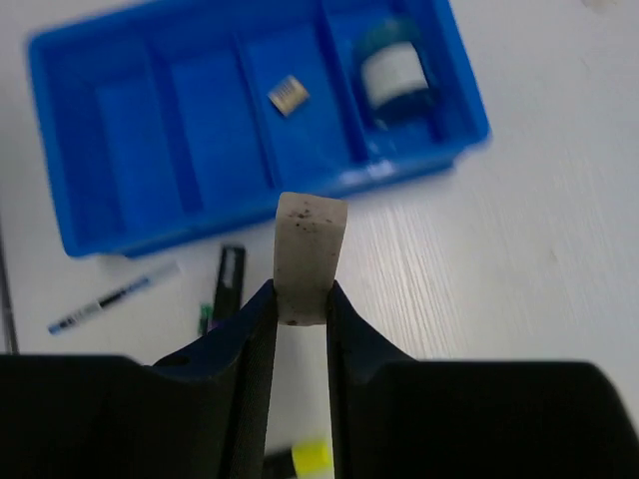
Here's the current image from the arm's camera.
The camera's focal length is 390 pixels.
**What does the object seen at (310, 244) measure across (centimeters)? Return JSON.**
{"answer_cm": 2}

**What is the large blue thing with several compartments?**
A divided tray

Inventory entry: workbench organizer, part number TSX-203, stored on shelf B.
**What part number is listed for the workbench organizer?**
TSX-203

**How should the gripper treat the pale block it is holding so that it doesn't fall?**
Keep a steady, gentle grip

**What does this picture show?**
A black two-fingered gripper holds a pale block above a white surface with a blue divided tray, some pens or markers and a few other small items.

